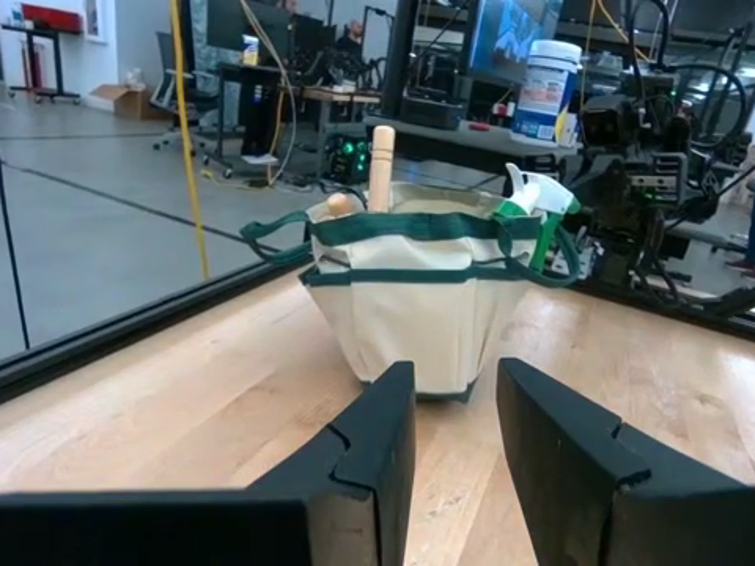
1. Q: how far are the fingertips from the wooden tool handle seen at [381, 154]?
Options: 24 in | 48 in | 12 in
12 in
